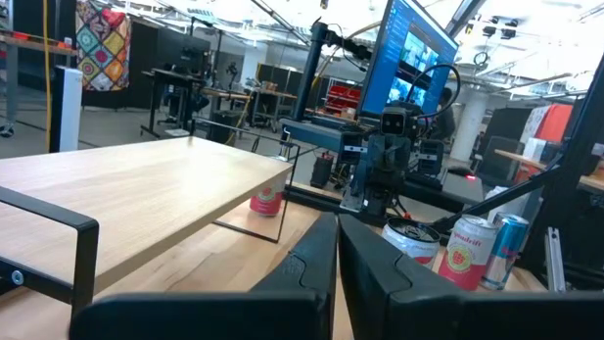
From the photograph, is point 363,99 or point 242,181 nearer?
point 242,181

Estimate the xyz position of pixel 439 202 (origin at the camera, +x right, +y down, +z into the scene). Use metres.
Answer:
(0.442, 0.104, 1.012)

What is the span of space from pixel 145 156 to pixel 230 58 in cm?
505.5

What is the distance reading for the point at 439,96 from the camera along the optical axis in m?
1.524

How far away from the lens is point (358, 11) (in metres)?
4.441

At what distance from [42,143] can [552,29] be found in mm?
6061

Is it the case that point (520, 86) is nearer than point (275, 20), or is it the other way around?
point (520, 86)

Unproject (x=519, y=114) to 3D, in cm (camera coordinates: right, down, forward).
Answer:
(266.1, -68.3, 380.4)

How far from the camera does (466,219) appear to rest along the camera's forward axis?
20.96 inches

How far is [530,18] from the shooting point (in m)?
3.954

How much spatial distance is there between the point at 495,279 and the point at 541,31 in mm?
4754

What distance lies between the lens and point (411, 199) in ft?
3.477

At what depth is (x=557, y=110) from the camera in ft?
10.286

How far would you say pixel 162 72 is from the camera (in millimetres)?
4431

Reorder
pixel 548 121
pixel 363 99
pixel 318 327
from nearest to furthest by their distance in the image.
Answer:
pixel 318 327
pixel 363 99
pixel 548 121

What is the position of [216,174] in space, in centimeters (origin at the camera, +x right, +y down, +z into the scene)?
(-10.3, 0.6, 38.8)

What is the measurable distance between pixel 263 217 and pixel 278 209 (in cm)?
4.2

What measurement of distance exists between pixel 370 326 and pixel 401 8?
3.815 feet

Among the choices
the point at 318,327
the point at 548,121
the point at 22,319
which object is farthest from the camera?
the point at 548,121

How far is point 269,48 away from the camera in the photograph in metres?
4.985

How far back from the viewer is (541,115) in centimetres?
334.1

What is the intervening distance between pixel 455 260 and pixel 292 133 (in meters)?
0.856

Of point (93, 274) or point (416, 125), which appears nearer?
point (93, 274)
